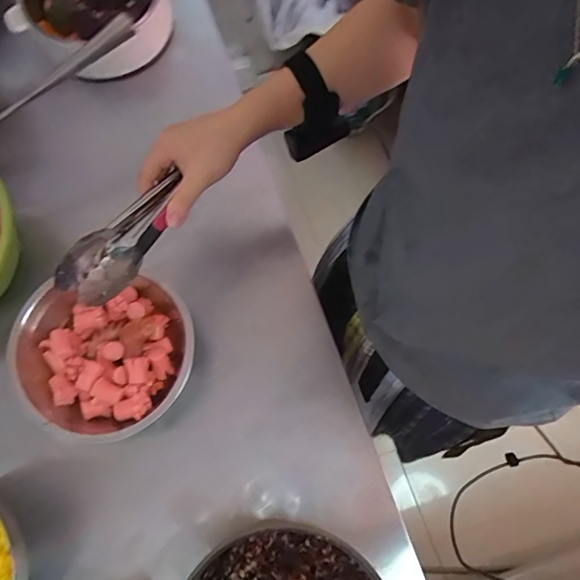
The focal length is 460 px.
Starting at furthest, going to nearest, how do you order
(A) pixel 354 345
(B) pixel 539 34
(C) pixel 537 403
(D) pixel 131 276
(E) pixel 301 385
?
(A) pixel 354 345, (E) pixel 301 385, (D) pixel 131 276, (C) pixel 537 403, (B) pixel 539 34

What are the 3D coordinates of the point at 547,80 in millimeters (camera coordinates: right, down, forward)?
(111, -89, 210)

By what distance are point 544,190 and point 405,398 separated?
0.392 meters

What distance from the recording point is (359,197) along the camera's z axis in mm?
697

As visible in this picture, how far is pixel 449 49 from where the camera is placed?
260 millimetres

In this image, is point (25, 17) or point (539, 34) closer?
point (539, 34)

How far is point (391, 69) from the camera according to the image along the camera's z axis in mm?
474

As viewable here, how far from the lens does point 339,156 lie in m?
0.684

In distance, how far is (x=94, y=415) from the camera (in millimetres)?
522

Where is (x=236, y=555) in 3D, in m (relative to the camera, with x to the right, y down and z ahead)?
(-0.052, 0.259, 0.424)

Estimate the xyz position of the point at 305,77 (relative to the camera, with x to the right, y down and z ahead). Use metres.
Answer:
(0.015, -0.202, 0.465)

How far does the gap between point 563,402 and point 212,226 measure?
0.469 metres

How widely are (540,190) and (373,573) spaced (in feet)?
1.127

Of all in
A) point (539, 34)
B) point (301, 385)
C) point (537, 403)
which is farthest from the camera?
point (301, 385)

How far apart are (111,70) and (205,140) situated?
321mm

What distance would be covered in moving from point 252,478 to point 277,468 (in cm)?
3.1

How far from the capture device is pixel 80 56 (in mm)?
567

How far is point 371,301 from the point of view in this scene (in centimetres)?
47.9

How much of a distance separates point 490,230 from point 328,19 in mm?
1074

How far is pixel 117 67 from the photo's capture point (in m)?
0.696

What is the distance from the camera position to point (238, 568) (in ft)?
1.382

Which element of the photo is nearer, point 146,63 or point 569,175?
point 569,175

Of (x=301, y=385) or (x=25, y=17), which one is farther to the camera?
(x=25, y=17)
